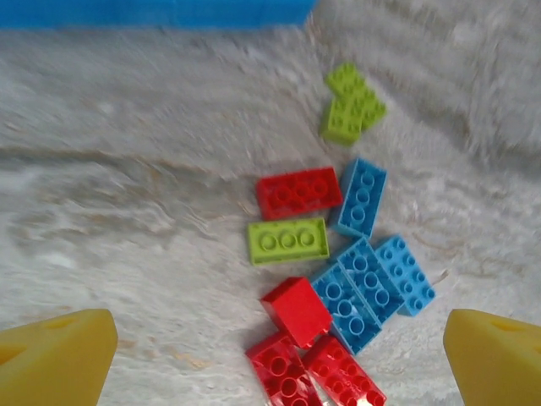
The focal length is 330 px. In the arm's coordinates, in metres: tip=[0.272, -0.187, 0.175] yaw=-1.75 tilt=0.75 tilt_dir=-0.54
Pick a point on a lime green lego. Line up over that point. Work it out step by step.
Lime green lego: at (276, 241)
Going straight down, the gripper lands at: (209, 303)
Offset right in the picture ≈ 0.047 m
Offset up in the picture ≈ 0.045 m
Picture right, in the arm's axes = (cos(yaw), sin(yaw)) = (cos(-1.75), sin(-1.75)) = (-0.178, -0.984)
Picture up, in the arm's axes = (-sin(yaw), cos(yaw)) = (0.984, -0.178)
Move = offset right * picture right + offset up * picture up = 0.047 * (-0.178, -0.984) + 0.045 * (0.984, -0.178) = (0.036, -0.054) m
New position = tip + move = (0.272, -0.187) + (0.036, -0.054) = (0.308, -0.241) m
Length of the move = sqrt(0.036^2 + (-0.054)^2) = 0.065 m
Lined up already (within 0.02 m)? 0.065 >= 0.02, so no
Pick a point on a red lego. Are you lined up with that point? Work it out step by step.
Red lego: at (293, 194)
Going straight down, the gripper lands at: (209, 303)
Offset right in the picture ≈ 0.058 m
Offset up in the picture ≈ 0.083 m
Picture right, in the arm's axes = (cos(yaw), sin(yaw)) = (cos(-1.75), sin(-1.75)) = (-0.178, -0.984)
Picture up, in the arm's axes = (-sin(yaw), cos(yaw)) = (0.984, -0.178)
Move = offset right * picture right + offset up * picture up = 0.058 * (-0.178, -0.984) + 0.083 * (0.984, -0.178) = (0.071, -0.072) m
New position = tip + move = (0.272, -0.187) + (0.071, -0.072) = (0.343, -0.259) m
Length of the move = sqrt(0.071^2 + (-0.072)^2) = 0.101 m
Lined up (within 0.02 m)? 0.101 >= 0.02, so no
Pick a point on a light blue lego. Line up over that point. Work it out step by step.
Light blue lego: at (356, 326)
Going straight down, the gripper lands at: (209, 303)
Offset right in the picture ≈ 0.112 m
Offset up in the picture ≈ -0.018 m
Picture right, in the arm's axes = (cos(yaw), sin(yaw)) = (cos(-1.75), sin(-1.75)) = (-0.178, -0.984)
Picture up, in the arm's axes = (-sin(yaw), cos(yaw)) = (0.984, -0.178)
Move = offset right * picture right + offset up * picture up = 0.112 * (-0.178, -0.984) + (-0.018) * (0.984, -0.178) = (-0.038, -0.107) m
New position = tip + move = (0.272, -0.187) + (-0.038, -0.107) = (0.234, -0.294) m
Length of the move = sqrt((-0.038)^2 + (-0.107)^2) = 0.114 m
Lined up already (within 0.02 m)? 0.114 >= 0.02, so no
